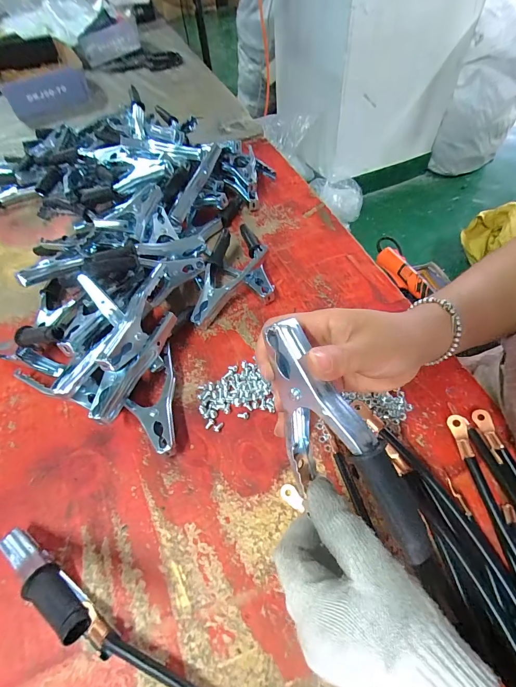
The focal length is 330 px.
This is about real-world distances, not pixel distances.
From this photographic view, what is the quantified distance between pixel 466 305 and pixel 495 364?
0.522 ft

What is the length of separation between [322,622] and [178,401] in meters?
0.25

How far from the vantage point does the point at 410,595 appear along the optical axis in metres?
0.18

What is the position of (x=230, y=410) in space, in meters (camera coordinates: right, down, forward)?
(-0.030, 0.074, 0.361)

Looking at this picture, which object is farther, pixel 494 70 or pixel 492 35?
pixel 494 70

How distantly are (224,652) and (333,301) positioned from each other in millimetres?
371

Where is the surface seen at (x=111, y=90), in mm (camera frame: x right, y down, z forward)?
(-411, -711, 926)

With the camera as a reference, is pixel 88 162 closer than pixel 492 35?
Yes

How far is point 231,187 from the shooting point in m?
0.58

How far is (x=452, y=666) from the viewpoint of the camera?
6.48 inches

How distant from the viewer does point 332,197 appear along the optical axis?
167.8 cm

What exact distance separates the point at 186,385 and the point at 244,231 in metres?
0.26

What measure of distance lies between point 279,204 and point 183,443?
43.1cm

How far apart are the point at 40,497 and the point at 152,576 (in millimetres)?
141

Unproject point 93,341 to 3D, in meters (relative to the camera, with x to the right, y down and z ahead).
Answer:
(-0.187, -0.003, 0.376)

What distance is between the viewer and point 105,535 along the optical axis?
0.31 metres

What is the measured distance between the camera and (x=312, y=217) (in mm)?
538

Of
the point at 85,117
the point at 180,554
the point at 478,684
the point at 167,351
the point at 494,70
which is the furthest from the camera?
the point at 494,70

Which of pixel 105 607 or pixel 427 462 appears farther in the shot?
pixel 427 462

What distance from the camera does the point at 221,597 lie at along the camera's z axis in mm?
277

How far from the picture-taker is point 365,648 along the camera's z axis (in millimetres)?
169

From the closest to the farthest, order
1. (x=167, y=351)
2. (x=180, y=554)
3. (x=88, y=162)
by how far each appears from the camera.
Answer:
(x=180, y=554)
(x=167, y=351)
(x=88, y=162)

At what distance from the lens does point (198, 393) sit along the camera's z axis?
37.6cm
